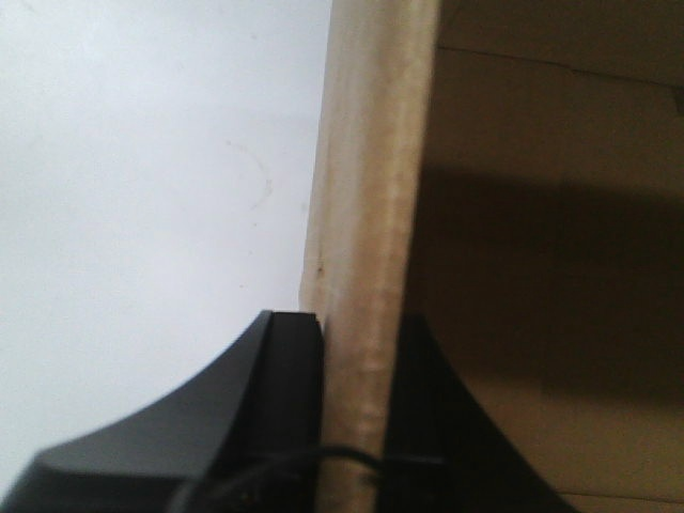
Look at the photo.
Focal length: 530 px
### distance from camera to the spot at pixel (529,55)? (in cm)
33.9 centimetres

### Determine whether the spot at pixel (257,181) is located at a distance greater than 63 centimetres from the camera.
no

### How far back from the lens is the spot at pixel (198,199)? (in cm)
37.2 centimetres

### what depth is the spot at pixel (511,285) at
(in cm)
33.2 centimetres

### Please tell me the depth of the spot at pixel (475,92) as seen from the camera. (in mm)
340 millimetres

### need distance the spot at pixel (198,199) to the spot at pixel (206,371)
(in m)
0.296 metres

